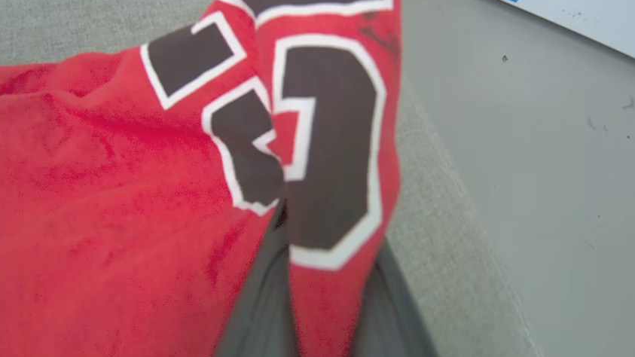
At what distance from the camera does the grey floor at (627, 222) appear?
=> I'd estimate 60.9 cm.
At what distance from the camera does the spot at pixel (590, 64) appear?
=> I'd estimate 70.9 cm.
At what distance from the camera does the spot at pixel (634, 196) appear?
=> I'd estimate 62.8 cm.
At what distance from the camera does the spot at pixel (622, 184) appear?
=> I'd estimate 63.1 cm.
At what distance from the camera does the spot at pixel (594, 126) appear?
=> I'd estimate 65.8 cm.
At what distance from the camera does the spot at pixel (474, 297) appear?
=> I'd estimate 17.0 cm.
